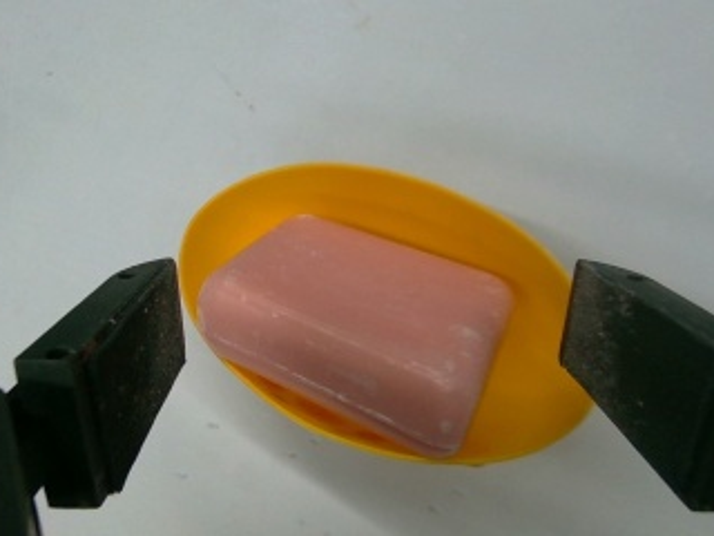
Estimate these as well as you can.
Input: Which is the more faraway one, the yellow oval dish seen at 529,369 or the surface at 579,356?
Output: The yellow oval dish seen at 529,369 sits farther back.
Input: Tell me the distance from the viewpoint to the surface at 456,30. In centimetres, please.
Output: About 23.1cm.
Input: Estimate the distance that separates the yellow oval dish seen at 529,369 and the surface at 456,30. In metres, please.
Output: Just about 0.170m.
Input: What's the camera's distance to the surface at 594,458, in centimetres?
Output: The surface at 594,458 sits about 15.9cm away.
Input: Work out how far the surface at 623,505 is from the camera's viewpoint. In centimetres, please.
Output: I'd estimate 15.3cm.
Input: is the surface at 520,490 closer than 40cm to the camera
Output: yes
